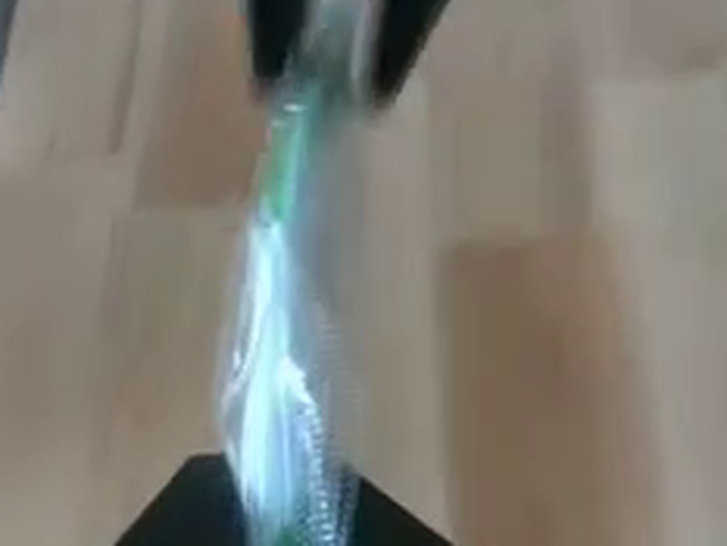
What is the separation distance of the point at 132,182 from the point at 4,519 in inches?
4.18

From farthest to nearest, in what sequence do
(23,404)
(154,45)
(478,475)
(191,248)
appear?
(154,45) > (191,248) > (23,404) > (478,475)

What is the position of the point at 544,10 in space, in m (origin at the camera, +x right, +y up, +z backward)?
(0.050, 0.075, -0.312)

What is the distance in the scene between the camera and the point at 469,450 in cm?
23.5

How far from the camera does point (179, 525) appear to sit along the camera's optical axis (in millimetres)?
86

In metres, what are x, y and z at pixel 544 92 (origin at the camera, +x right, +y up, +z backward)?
(0.048, 0.049, -0.295)

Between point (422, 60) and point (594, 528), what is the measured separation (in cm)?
14.6

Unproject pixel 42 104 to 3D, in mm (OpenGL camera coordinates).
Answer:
(-102, 54, -315)

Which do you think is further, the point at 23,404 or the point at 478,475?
the point at 23,404

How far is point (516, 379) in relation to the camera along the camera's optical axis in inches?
9.64

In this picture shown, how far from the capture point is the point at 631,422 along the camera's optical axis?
0.236m

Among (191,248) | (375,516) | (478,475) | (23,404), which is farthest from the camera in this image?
(191,248)

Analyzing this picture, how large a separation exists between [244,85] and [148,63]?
0.035 metres

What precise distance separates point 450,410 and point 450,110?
0.093 metres

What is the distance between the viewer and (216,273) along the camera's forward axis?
27.0cm

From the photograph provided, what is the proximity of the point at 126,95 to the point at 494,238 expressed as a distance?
0.124 metres

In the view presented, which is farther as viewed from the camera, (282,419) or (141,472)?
(141,472)

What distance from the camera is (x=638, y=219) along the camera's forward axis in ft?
0.876

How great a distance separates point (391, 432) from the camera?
0.788 ft

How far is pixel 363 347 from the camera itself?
254mm

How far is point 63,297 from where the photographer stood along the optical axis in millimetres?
271

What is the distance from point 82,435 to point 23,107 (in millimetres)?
122

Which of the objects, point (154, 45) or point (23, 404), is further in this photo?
point (154, 45)
